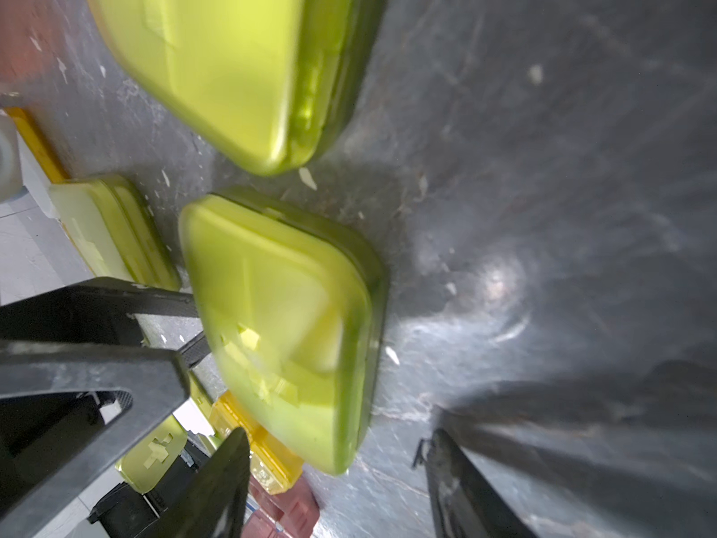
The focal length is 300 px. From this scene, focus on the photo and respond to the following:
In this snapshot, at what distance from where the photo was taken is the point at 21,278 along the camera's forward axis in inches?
21.78

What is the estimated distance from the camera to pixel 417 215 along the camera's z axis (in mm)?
70

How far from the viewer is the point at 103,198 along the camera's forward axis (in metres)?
0.140

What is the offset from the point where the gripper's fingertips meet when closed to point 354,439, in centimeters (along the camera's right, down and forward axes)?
(0.3, 0.7, 1.5)

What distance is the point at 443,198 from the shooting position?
2.57 inches

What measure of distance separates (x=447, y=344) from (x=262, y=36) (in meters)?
0.076

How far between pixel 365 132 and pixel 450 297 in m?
0.042

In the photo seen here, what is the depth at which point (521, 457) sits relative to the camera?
0.085 m

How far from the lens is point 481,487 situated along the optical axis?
2.81 inches

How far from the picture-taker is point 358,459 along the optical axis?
0.484 feet

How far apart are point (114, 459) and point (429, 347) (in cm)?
10.9

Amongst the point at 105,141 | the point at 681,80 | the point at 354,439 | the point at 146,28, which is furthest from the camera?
the point at 105,141

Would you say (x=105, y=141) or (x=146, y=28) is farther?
(x=105, y=141)

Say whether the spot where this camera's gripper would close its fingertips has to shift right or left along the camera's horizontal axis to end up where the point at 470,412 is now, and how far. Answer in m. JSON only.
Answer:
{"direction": "right", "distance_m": 0.037}

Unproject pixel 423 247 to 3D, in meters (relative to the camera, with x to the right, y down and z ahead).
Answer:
(0.015, -0.005, 0.073)

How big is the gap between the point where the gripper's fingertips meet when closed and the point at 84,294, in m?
0.135

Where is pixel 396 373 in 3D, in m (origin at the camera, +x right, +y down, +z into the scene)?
(0.012, 0.032, 0.101)

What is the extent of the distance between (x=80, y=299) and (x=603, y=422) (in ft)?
0.638

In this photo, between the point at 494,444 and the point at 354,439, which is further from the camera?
the point at 354,439

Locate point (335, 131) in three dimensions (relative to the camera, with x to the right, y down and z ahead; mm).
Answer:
(-5, -29, 67)

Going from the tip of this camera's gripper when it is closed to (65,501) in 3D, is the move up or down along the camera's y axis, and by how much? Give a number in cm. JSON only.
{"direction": "down", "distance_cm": 1.9}

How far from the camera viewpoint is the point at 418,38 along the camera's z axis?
5.5 centimetres

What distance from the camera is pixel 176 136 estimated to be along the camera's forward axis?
11.3 centimetres

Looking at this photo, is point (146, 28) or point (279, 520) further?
point (279, 520)

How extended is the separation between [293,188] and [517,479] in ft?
0.336

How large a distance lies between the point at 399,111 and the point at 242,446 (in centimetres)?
8.8

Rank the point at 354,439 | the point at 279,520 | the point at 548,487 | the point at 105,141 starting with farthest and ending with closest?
the point at 279,520
the point at 105,141
the point at 354,439
the point at 548,487
